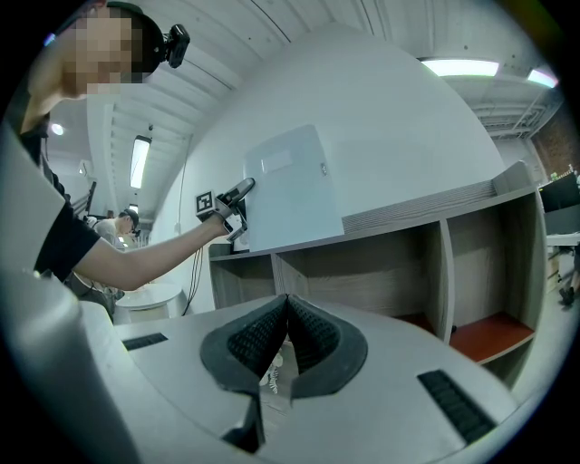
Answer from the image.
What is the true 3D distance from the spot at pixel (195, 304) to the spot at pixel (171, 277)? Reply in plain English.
The real-world distance between the spot at pixel (195, 304) and the spot at pixel (171, 277) is approximately 78.3 centimeters.

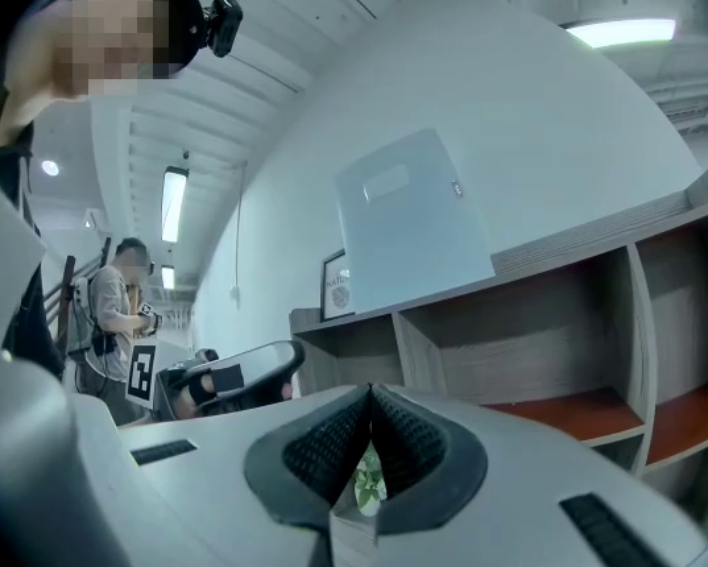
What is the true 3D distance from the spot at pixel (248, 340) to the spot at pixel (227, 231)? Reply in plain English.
The real-world distance between the spot at pixel (248, 340) and the spot at pixel (227, 231) is approximately 117.2 centimeters.

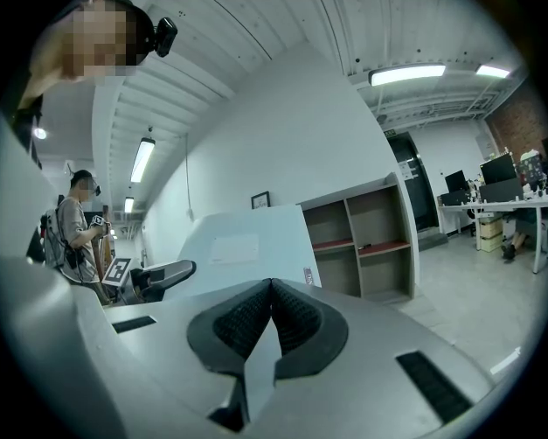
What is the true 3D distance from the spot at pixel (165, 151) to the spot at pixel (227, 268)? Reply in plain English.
The real-world distance between the spot at pixel (165, 151) and the spot at pixel (227, 268) is approximately 268.9 centimeters.

